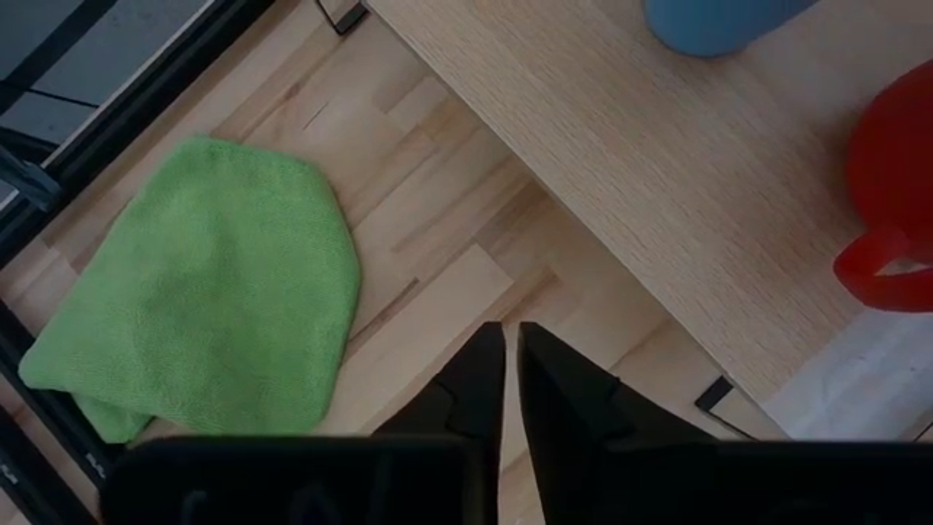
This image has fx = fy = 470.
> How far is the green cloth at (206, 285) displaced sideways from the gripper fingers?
20.4 centimeters to the left
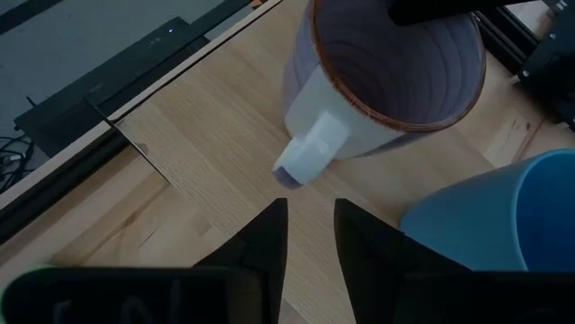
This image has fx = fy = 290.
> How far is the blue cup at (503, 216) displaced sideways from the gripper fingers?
7.8 centimeters to the right
